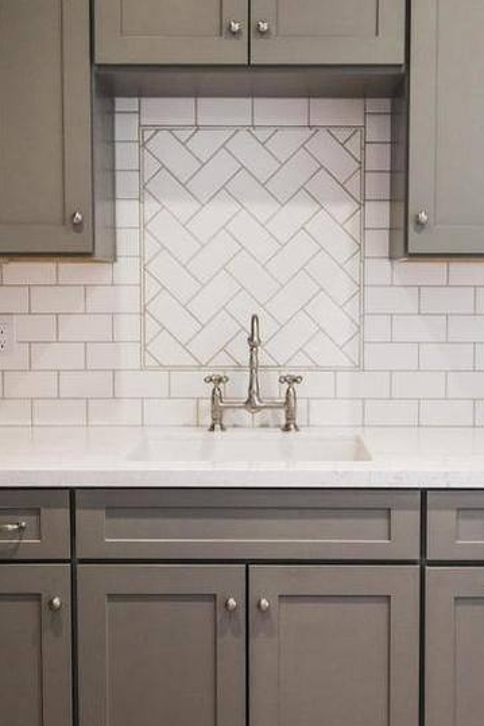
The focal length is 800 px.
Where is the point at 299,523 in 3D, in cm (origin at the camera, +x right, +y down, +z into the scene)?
(14, 38, 191)

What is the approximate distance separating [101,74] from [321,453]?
125cm

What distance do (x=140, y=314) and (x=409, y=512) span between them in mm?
1071

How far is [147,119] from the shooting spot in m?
2.45

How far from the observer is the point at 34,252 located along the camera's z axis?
217cm

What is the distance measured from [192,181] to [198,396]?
2.20 feet

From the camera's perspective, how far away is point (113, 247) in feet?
8.10

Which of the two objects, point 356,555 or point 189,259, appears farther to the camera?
point 189,259

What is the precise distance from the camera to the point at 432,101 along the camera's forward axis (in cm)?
211

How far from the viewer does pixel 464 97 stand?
82.6 inches

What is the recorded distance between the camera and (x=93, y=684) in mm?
1952

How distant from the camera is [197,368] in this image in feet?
8.26

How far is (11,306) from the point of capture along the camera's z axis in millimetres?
2518

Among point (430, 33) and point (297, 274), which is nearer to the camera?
point (430, 33)

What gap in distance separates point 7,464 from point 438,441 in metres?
1.16

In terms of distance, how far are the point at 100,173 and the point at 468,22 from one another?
42.5 inches

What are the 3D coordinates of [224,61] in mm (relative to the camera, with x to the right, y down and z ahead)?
(-46, -800, 2102)

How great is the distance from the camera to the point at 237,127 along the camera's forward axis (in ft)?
8.01

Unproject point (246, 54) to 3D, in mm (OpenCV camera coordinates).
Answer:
(11, -816, 2096)

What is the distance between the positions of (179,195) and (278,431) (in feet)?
2.59

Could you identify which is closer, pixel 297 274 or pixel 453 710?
pixel 453 710
